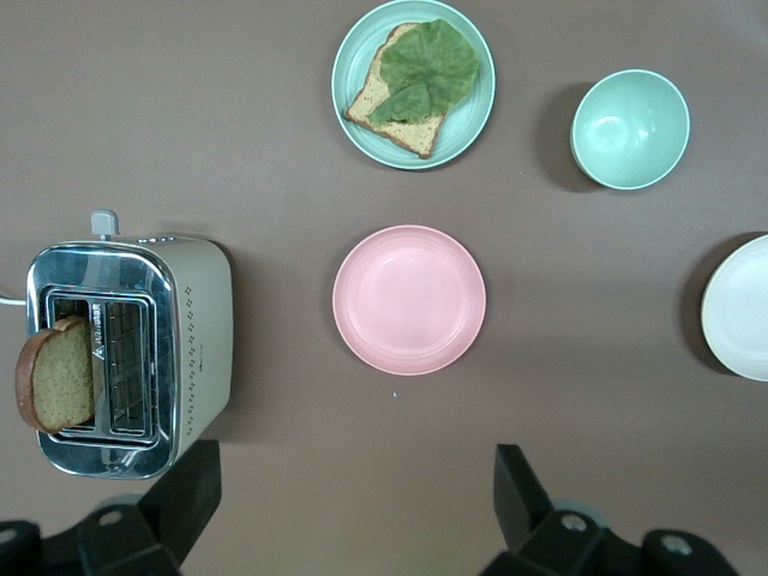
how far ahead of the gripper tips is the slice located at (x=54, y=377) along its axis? 27.5 centimeters
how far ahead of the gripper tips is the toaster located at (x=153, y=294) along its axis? 29.5 centimeters
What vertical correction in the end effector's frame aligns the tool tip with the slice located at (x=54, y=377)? Down by 4.3 centimeters
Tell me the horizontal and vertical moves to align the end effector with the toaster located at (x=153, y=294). Left by 22.1 centimeters / up by 3.5 centimeters
